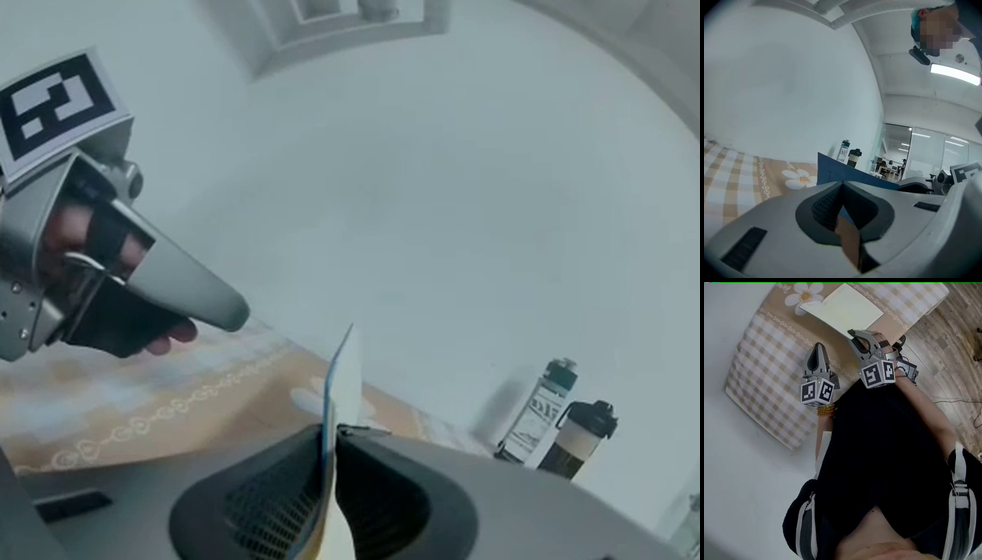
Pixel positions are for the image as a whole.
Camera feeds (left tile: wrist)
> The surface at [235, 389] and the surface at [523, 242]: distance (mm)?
687 millimetres
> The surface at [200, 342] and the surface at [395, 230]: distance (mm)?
476 millimetres
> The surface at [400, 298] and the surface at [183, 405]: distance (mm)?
479 millimetres
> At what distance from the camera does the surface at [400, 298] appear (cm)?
56.8 centimetres
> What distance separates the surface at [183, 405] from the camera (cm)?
19.0 centimetres
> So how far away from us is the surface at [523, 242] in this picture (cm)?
55.5 centimetres
